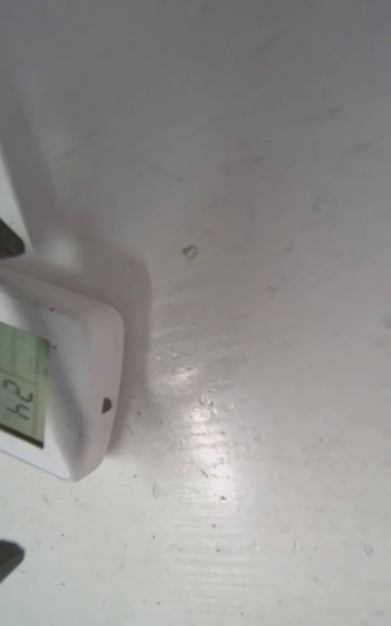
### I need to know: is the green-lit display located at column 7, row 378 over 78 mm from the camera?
Yes.

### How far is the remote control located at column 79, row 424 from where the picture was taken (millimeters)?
About 98 mm.

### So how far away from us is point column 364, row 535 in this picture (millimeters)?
About 87 mm.

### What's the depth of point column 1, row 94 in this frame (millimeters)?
About 106 mm.

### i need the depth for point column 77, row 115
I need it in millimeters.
About 99 mm.

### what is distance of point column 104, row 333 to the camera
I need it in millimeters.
About 94 mm.

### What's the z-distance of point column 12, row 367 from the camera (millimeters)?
About 102 mm.

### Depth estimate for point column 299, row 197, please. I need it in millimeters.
About 83 mm.

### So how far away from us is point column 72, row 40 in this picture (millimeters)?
About 97 mm.

